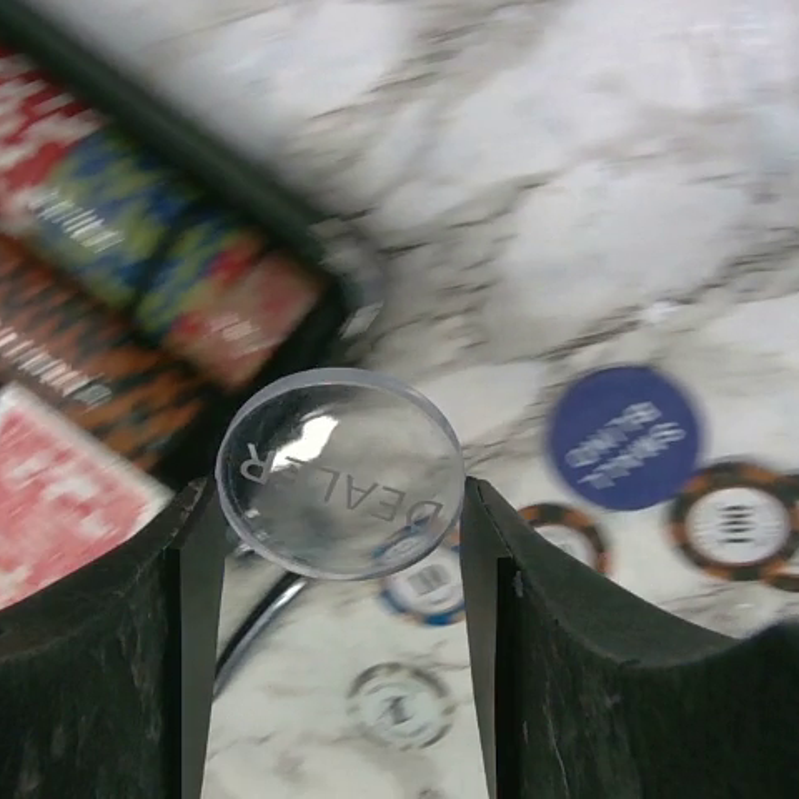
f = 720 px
How far from the camera would you say the blue disc at pixel (623, 428) is? (in cm)
22.5 cm
Find the true width of the blue disc at pixel (623, 428). (in cm)
4.6 cm
